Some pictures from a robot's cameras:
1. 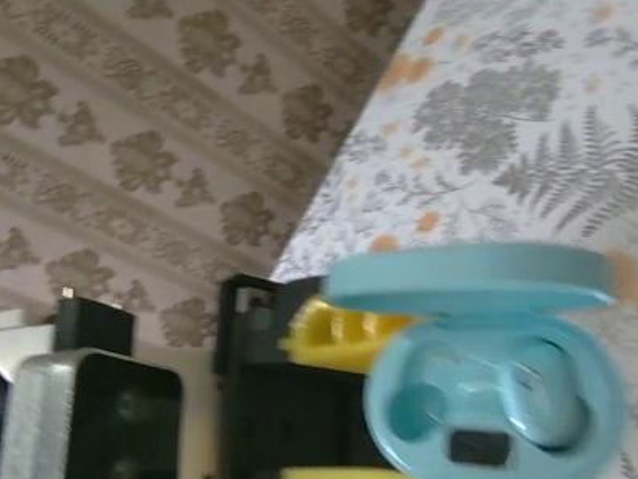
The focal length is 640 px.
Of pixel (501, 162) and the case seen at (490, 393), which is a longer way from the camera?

Pixel (501, 162)

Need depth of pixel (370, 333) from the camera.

~17.0 centimeters

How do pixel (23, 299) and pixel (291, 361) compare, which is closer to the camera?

Pixel (291, 361)

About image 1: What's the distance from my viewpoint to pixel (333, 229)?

~64.3 centimeters

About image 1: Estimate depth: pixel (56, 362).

~14.9 centimeters

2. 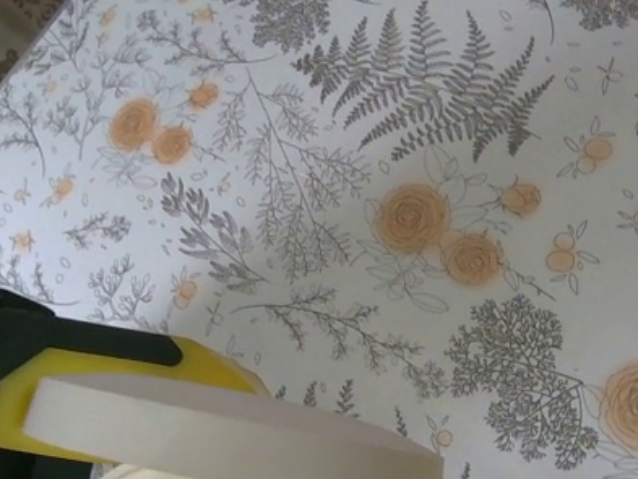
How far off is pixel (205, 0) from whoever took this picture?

~46.5 centimeters

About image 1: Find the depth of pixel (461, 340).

~14.4 centimeters

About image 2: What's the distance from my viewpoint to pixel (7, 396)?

~11.5 centimeters

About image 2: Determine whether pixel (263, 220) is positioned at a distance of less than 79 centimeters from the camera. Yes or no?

Yes

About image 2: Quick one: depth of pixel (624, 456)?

~26.4 centimeters

